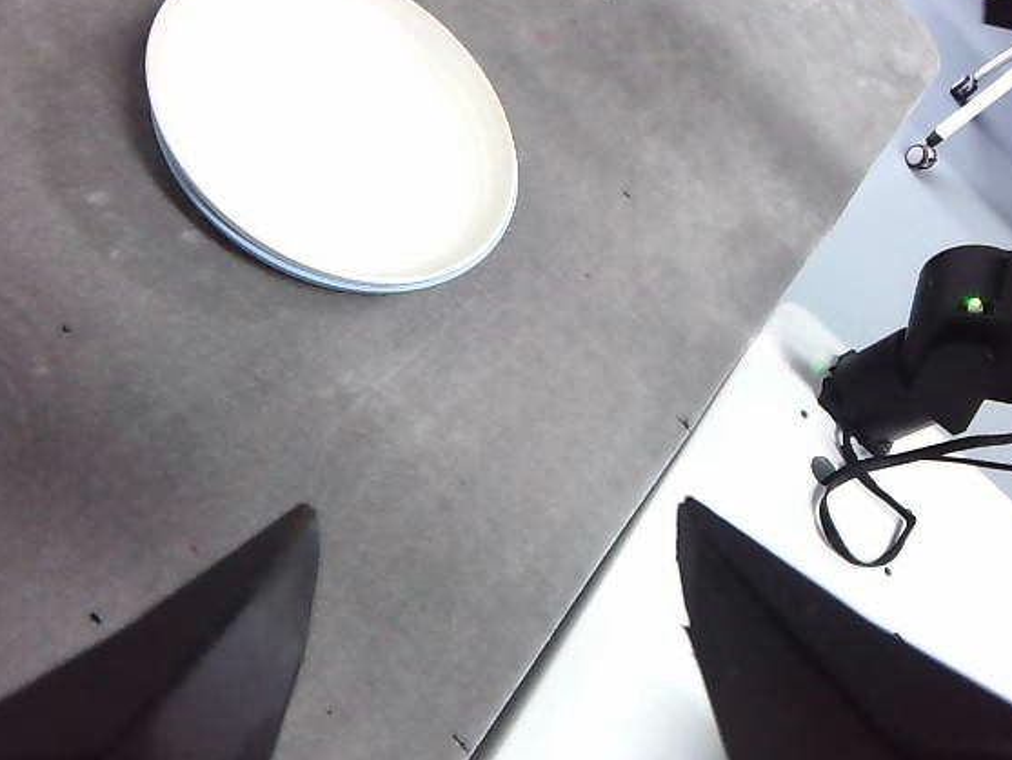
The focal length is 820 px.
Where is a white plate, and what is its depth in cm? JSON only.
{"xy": [331, 126], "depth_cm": 46.4}
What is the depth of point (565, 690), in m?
0.388
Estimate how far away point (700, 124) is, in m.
0.622
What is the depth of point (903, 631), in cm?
49.3
